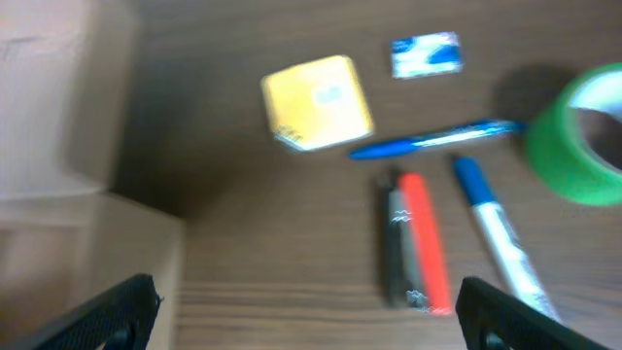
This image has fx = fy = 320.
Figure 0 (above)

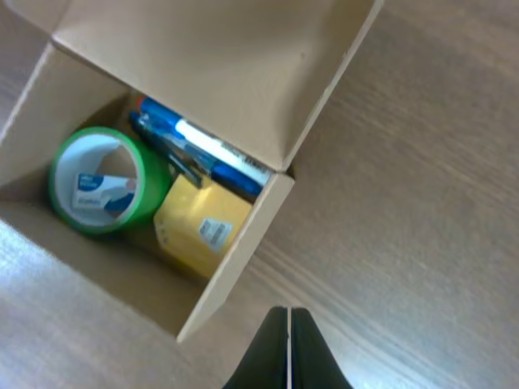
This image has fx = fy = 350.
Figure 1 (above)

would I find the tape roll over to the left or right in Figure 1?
Left.
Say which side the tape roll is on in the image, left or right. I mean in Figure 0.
Right.
